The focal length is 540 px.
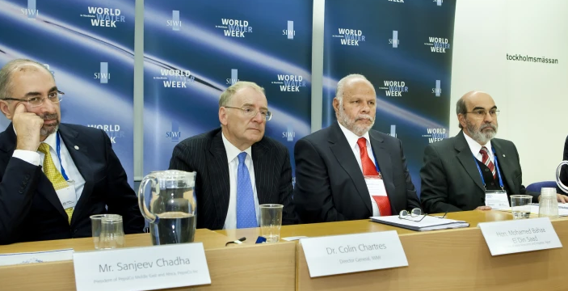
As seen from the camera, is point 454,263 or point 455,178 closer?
point 454,263

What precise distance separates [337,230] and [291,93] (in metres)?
2.34

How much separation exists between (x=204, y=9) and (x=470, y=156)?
78.4 inches

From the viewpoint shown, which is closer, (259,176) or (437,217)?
(437,217)

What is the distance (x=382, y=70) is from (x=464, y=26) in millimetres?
1089

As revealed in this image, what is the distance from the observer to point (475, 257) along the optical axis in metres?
1.60

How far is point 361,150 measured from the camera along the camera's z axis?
9.72 feet

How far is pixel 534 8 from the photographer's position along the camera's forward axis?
509cm

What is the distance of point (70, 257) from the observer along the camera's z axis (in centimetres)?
125

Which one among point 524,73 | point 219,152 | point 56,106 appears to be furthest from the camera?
point 524,73

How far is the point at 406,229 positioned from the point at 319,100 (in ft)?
8.58

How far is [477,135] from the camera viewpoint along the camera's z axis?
10.8 ft

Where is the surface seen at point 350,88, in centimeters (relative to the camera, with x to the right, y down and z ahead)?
(39, -33, 318)

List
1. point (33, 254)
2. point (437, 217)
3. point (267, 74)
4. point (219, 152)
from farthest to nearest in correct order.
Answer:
point (267, 74) > point (219, 152) > point (437, 217) > point (33, 254)

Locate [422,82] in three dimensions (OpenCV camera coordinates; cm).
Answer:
(111, -51, 433)

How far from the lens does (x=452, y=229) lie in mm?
1590

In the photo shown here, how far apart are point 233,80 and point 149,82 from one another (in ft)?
1.85

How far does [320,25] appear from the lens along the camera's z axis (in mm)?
4229

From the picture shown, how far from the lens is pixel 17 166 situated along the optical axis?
1875 millimetres

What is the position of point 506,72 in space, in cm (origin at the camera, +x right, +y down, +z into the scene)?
(203, -67, 488)

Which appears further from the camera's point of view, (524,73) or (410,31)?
(524,73)

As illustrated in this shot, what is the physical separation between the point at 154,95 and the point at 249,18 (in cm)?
85

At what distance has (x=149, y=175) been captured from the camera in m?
1.33
